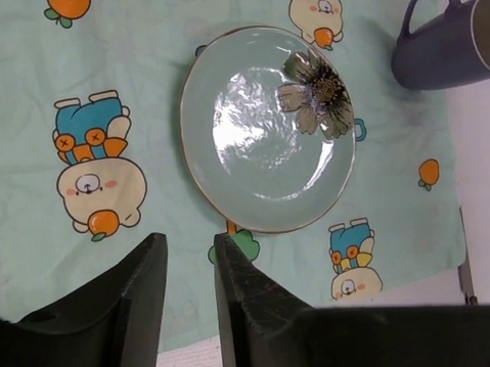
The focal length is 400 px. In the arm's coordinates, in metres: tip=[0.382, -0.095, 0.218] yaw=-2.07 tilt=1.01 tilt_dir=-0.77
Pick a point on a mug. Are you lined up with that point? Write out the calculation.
Mug: at (462, 48)
Where the gripper would land if lowered straight down: (102, 233)
Error right in the picture: about 0.331 m
Error up in the picture: about 0.176 m
Picture right, in the arm's axes = (cos(yaw), sin(yaw)) = (cos(-2.07), sin(-2.07)) = (-0.479, -0.878)
Picture up, in the arm's axes = (-sin(yaw), cos(yaw)) = (0.878, -0.479)
Move = error right * picture right + error up * picture up = 0.331 * (-0.479, -0.878) + 0.176 * (0.878, -0.479) = (-0.004, -0.375) m
New position = tip + move = (0.382, -0.095) + (-0.004, -0.375) = (0.378, -0.470) m
Length of the move = sqrt((-0.004)^2 + (-0.375)^2) = 0.375 m
Lined up (within 0.02 m)? 0.375 >= 0.02, so no
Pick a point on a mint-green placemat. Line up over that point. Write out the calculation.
Mint-green placemat: at (14, 49)
Where the gripper would land if lowered straight down: (102, 233)
Error right in the picture: about -0.070 m
Error up in the picture: about 0.145 m
Picture right, in the arm's axes = (cos(yaw), sin(yaw)) = (cos(-2.07), sin(-2.07)) = (-0.479, -0.878)
Picture up, in the arm's axes = (-sin(yaw), cos(yaw)) = (0.878, -0.479)
Move = error right * picture right + error up * picture up = -0.070 * (-0.479, -0.878) + 0.145 * (0.878, -0.479) = (0.161, -0.008) m
New position = tip + move = (0.382, -0.095) + (0.161, -0.008) = (0.543, -0.103) m
Length of the move = sqrt(0.161^2 + (-0.008)^2) = 0.161 m
Lined up before the move (within 0.02 m)? 0.161 >= 0.02, so no
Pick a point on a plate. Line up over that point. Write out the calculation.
Plate: at (272, 177)
Where the gripper would land if lowered straight down: (102, 233)
Error right in the picture: about 0.164 m
Error up in the picture: about 0.053 m
Picture right, in the arm's axes = (cos(yaw), sin(yaw)) = (cos(-2.07), sin(-2.07)) = (-0.479, -0.878)
Picture up, in the arm's axes = (-sin(yaw), cos(yaw)) = (0.878, -0.479)
Move = error right * picture right + error up * picture up = 0.164 * (-0.479, -0.878) + 0.053 * (0.878, -0.479) = (-0.032, -0.169) m
New position = tip + move = (0.382, -0.095) + (-0.032, -0.169) = (0.350, -0.264) m
Length of the move = sqrt((-0.032)^2 + (-0.169)^2) = 0.172 m
Lined up before the move (within 0.02 m)? 0.172 >= 0.02, so no
